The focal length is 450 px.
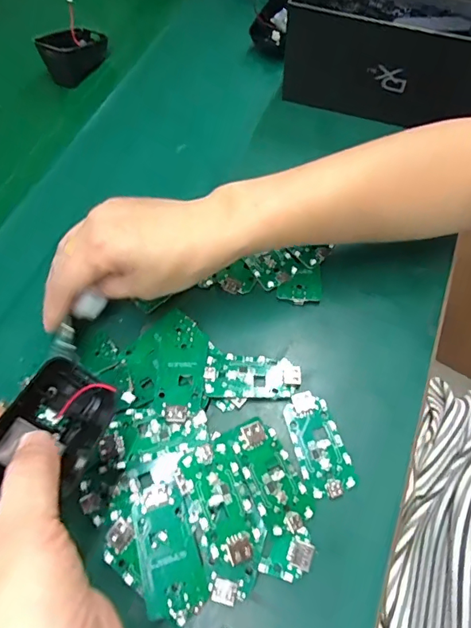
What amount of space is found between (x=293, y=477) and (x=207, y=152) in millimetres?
305

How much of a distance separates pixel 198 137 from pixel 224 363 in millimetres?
237

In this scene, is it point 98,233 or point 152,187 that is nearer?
point 98,233

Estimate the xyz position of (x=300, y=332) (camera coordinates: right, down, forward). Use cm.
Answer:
(4.8, 1.3, 33.0)

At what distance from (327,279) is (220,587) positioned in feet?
0.700

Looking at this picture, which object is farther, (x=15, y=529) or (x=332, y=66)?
(x=332, y=66)

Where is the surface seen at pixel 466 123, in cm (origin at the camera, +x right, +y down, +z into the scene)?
(15.0, -12.3, 28.8)

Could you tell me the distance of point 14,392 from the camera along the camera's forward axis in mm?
308

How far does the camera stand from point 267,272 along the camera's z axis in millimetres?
341

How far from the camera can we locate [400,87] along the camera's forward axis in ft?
1.277

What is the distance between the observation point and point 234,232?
0.270 metres

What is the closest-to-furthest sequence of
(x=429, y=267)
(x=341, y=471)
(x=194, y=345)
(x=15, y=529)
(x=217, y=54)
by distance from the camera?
1. (x=15, y=529)
2. (x=341, y=471)
3. (x=194, y=345)
4. (x=429, y=267)
5. (x=217, y=54)

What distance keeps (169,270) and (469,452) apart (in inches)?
11.91

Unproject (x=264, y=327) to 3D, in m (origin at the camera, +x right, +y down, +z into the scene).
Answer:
(0.022, 0.010, 0.331)

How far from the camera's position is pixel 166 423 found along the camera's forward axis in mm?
283

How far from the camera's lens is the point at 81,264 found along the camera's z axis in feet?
0.878

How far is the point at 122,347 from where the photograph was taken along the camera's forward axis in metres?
0.320

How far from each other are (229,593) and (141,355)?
0.152 meters

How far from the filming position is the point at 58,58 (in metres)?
0.457

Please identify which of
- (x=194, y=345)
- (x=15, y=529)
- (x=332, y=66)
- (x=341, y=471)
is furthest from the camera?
(x=332, y=66)

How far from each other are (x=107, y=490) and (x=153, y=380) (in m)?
0.070

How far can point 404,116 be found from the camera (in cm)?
41.3

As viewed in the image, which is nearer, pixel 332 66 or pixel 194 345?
pixel 194 345
